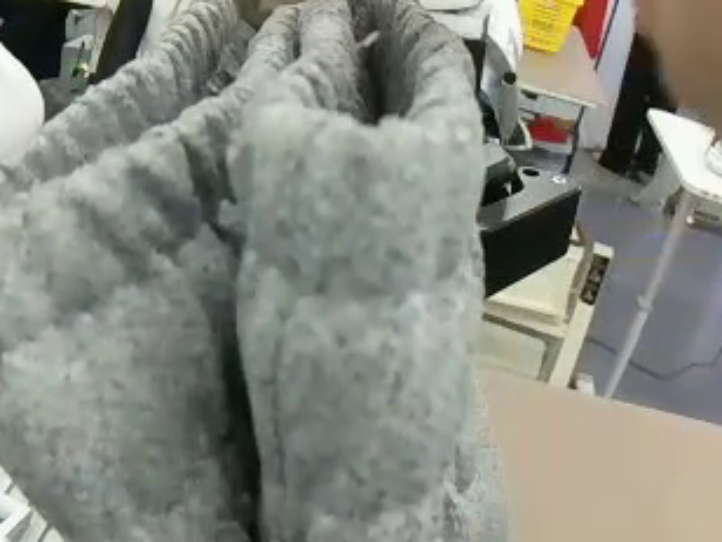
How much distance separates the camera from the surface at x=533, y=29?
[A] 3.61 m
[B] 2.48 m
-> [B]
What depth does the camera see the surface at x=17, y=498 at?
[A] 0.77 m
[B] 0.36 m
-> [A]
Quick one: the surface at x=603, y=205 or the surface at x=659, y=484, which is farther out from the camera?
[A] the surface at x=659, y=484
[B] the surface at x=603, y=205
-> [B]
